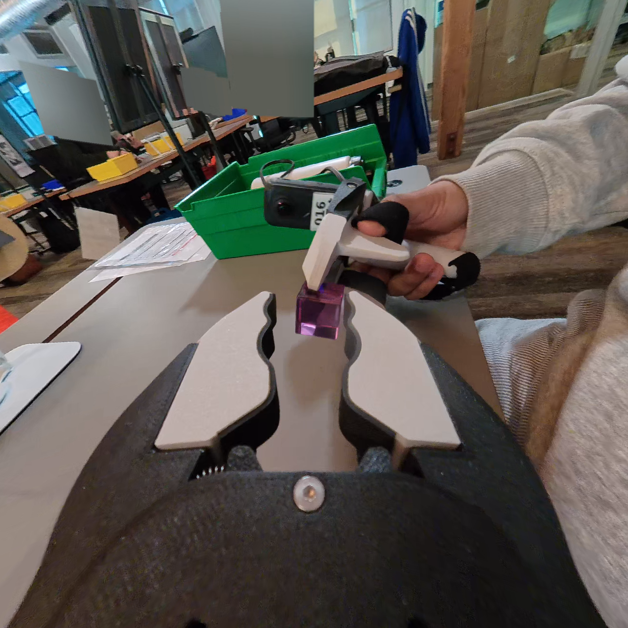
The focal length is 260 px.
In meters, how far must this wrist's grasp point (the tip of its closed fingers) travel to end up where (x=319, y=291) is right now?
0.007

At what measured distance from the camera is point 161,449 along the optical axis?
0.202 ft

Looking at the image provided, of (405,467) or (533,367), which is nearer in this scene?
(405,467)

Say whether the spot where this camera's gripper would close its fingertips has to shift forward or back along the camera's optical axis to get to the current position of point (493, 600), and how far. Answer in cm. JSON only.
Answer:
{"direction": "back", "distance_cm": 10.6}

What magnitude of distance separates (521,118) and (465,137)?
0.560m

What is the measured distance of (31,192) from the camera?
392.6cm

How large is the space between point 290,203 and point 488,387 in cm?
22.9

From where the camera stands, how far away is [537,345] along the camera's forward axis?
0.880ft

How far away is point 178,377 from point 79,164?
10.545 ft

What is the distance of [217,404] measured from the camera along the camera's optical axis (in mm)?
72

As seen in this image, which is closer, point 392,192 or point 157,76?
point 392,192

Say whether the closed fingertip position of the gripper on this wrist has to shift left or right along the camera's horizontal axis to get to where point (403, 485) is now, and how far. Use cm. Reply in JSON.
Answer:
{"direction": "right", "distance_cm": 1.9}

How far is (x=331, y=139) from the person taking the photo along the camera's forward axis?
0.461 m

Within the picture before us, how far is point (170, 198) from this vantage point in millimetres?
4417

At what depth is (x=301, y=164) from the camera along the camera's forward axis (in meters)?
0.499

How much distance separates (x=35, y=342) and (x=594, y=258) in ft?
6.027

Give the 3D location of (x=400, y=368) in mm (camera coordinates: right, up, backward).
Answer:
(27, -17, -83)

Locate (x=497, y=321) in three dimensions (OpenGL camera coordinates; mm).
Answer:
(234, -10, -336)

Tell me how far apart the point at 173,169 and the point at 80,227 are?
0.907 meters

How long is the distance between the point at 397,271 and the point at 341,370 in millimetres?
98

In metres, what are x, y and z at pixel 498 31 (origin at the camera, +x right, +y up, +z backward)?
(2.015, 3.080, -2.870)

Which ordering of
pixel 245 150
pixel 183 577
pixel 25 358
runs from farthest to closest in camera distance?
pixel 245 150 > pixel 25 358 > pixel 183 577

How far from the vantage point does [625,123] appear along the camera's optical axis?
202mm

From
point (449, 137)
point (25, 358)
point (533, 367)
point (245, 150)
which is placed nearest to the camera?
point (533, 367)

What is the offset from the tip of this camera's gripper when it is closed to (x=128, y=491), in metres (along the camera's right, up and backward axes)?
(-0.037, -0.046, 0.090)

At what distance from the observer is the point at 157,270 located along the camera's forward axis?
0.499m

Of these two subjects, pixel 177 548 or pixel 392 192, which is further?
pixel 392 192
